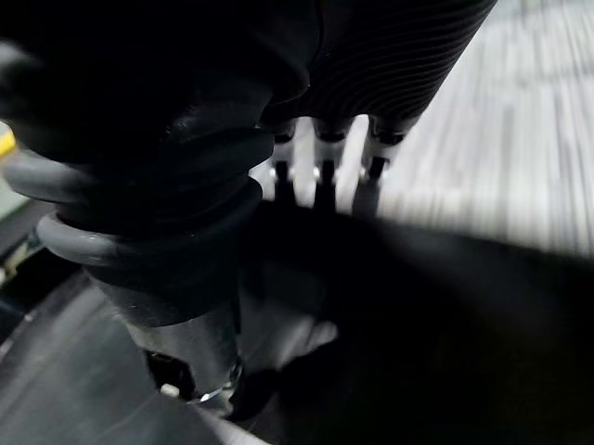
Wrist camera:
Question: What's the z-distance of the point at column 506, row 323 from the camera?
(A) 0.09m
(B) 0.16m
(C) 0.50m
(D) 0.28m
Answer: (C) 0.50m

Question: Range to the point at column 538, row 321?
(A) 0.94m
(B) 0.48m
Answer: (B) 0.48m

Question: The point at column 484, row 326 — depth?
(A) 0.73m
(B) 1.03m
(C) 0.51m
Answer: (C) 0.51m

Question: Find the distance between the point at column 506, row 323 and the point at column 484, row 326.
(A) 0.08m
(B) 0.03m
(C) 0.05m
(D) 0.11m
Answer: (B) 0.03m

